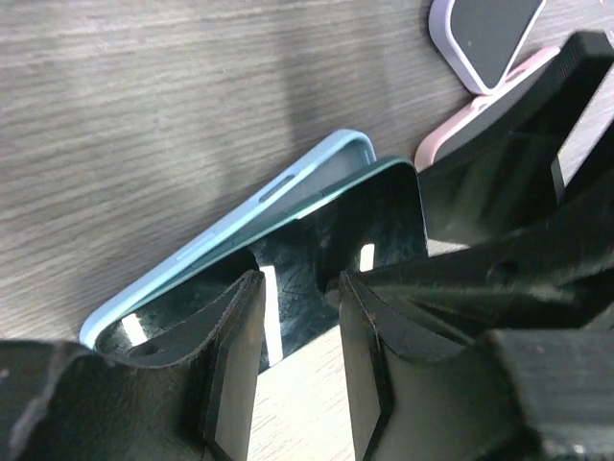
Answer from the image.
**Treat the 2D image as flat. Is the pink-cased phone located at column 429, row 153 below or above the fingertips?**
In the 2D image, the pink-cased phone located at column 429, row 153 is above the fingertips.

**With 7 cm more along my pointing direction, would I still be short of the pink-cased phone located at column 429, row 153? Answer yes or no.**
yes

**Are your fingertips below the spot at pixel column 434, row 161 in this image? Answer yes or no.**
Yes.

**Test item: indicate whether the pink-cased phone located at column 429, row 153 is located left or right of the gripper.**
Right, that's it.

